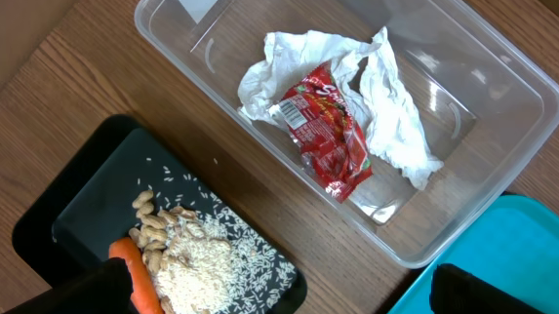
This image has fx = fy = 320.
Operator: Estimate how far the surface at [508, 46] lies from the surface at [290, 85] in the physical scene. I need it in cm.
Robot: 18.9 cm
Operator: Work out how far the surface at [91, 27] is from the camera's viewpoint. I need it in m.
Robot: 0.365 m
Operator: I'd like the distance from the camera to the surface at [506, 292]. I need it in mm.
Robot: 329 mm
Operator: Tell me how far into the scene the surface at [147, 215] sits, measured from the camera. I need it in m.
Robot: 0.346 m
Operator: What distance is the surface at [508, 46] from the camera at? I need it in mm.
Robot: 241 mm
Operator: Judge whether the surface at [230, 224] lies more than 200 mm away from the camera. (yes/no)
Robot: yes
